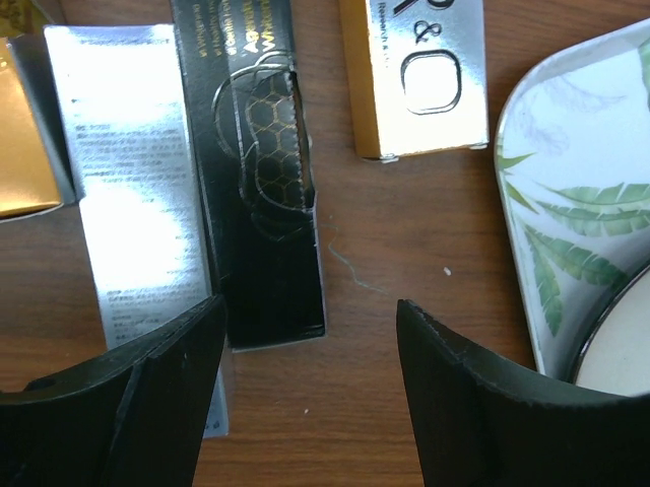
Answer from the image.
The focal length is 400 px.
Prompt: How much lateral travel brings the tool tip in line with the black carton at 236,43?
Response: left 0.9in

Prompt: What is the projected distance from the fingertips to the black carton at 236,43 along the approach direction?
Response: 2.3in

